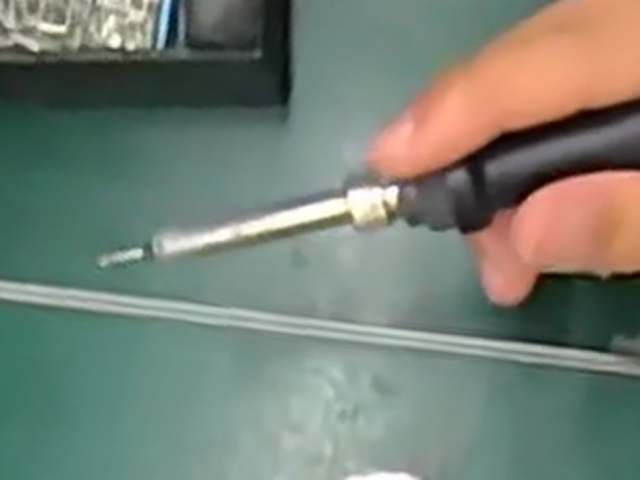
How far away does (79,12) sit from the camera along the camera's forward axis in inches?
16.38

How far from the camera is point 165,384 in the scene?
15.48 inches

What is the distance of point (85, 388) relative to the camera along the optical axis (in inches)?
15.50

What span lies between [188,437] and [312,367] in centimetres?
3.5

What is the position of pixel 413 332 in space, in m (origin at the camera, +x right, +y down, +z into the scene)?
(0.024, 0.023, 0.395)

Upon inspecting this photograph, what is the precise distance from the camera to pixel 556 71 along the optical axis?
309 mm

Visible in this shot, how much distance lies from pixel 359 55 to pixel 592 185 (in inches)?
7.82

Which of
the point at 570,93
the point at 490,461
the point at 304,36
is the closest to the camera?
the point at 570,93

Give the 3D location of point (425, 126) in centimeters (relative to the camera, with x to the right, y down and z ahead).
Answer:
(2.1, -2.3, 30.9)

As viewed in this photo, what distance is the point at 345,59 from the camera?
49.8 centimetres

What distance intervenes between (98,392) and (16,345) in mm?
24

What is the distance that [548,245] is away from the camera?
0.311 meters

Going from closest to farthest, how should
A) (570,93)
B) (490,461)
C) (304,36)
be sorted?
1. (570,93)
2. (490,461)
3. (304,36)

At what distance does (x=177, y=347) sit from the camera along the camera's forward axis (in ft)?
1.298

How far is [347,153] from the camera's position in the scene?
0.514m

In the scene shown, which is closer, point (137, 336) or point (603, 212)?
point (603, 212)

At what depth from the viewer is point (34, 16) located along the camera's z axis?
0.416 metres

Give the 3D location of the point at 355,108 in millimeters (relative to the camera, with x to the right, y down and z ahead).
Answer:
(12, -42, 505)

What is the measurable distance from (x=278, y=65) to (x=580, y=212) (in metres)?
0.110

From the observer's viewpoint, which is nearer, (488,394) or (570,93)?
(570,93)

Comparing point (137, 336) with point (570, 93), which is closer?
point (570, 93)

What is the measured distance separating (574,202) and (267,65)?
109 mm

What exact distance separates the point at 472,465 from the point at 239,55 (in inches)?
4.59
